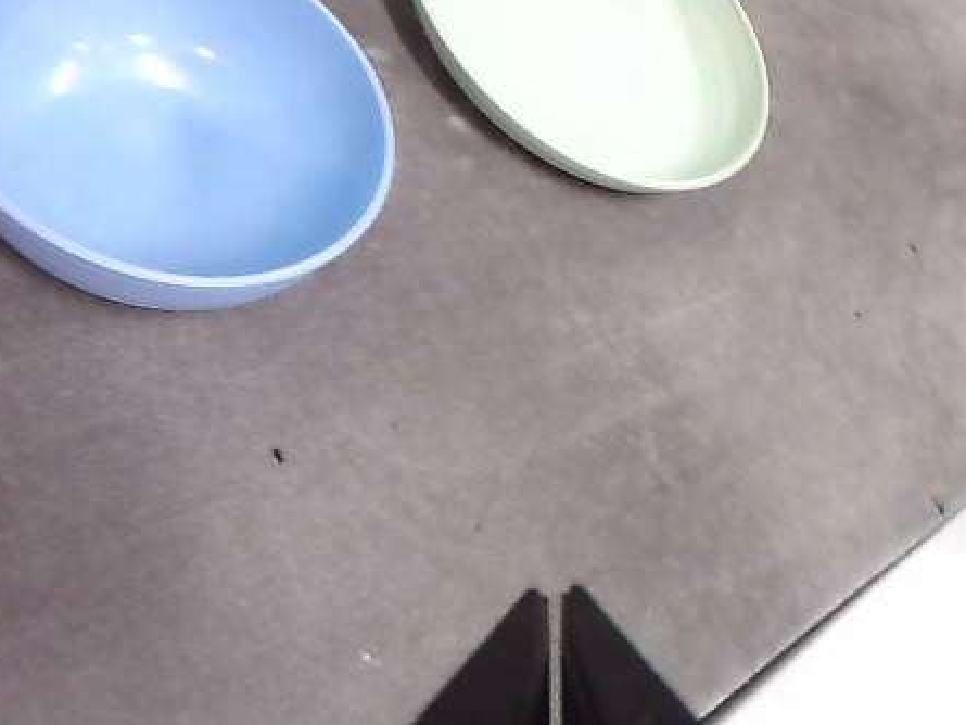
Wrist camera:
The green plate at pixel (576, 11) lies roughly 0.433 meters from the fingertips.
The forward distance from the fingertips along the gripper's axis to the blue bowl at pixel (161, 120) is 0.253 meters.
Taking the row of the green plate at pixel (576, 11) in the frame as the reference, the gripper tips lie below it.
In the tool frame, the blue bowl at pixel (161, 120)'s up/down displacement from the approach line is 0.035 meters up.
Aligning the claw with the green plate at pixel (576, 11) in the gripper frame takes 0.009 meters right and 0.071 meters up.
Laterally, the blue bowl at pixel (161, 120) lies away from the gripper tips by 0.140 meters left.
